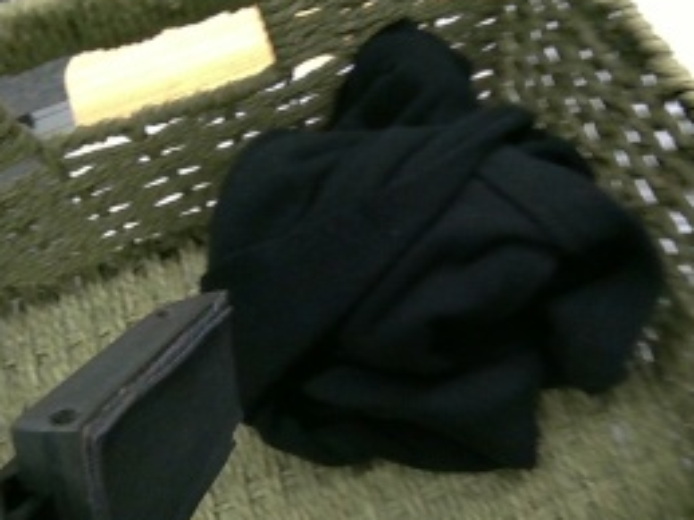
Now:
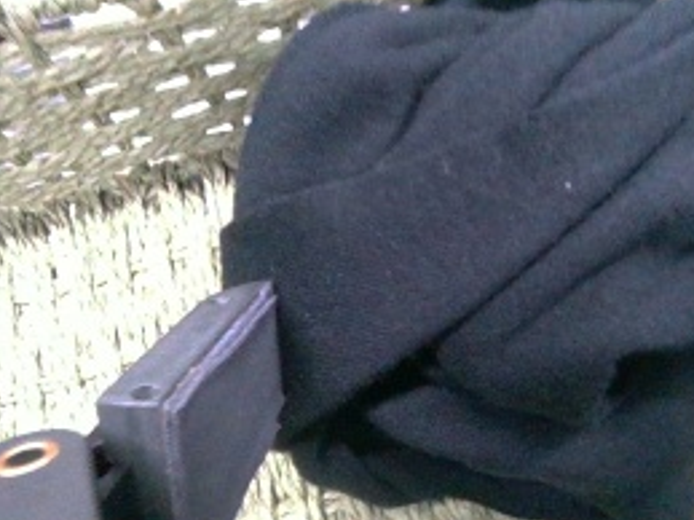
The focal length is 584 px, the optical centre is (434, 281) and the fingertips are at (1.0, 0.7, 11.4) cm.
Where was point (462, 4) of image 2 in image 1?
[349, 121]
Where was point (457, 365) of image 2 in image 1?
[350, 344]
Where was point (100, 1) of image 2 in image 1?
[107, 134]
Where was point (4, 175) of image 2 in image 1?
[28, 258]
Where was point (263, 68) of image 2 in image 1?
[220, 167]
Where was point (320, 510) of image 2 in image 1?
[281, 484]
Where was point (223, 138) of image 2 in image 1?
[193, 218]
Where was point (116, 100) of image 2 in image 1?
[115, 198]
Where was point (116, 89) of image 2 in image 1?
[115, 190]
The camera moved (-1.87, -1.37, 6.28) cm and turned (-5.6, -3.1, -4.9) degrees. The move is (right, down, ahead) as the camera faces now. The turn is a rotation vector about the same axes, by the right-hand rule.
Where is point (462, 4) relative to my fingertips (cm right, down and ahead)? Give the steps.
Same point in image 1: (349, 121)
Lens distortion: small
Corrected for the turn = (349, 121) rotated by (5.6, 3.1, 4.9) degrees = (396, 53)
Parallax in x = 396 - 462 = -66 px
Pixels from centre = 396 - 434 = -38 px
Depth = (focal length · move right - pixels from centre · move ahead) / parallax = (584 · (-1.87) - (-38) · 6.28) / (-66) = (-1092.08 - (-238.64)) / (-66) = -853.44 / (-66) = 12.9 cm
Right of the camera = (x - centre x) · depth / focal length = (462 - 434) · 12.9 / 584 = 0.6 cm
Down from the camera = (y - centre y) · depth / focal length = (4 - 281) · 12.9 / 584 = -6.1 cm
Offset = (right, down, depth) - fingertips = (0.6, -6.1, 12.9) - (1.0, 0.7, 11.4) = (-0.4, -6.8, 1.5) cm
Between the fingers? no
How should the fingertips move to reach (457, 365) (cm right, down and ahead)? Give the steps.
Same point in image 1: (350, 344)
Lens distortion: small
Corrected for the turn = (350, 344) rotated by (5.6, 3.1, 4.9) degrees = (380, 281)
Parallax in y = 281 - 365 = -84 px
Pixels from centre = 281 - 281 = 0 px
Depth = (focal length · move down - pixels from centre · move ahead) / parallax = (584 · (-1.37) - 0 · 6.28) / (-84) = (-800.08 - 0) / (-84) = -800.08 / (-84) = 9.5 cm
Right of the camera = (x - centre x) · depth / focal length = (457 - 434) · 9.5 / 584 = 0.4 cm
Down from the camera = (y - centre y) · depth / focal length = (365 - 281) · 9.5 / 584 = 1.4 cm
Offset = (right, down, depth) - fingertips = (0.4, 1.4, 9.5) - (1.0, 0.7, 11.4) = (-0.6, 0.7, -1.9) cm
Between the fingers? yes
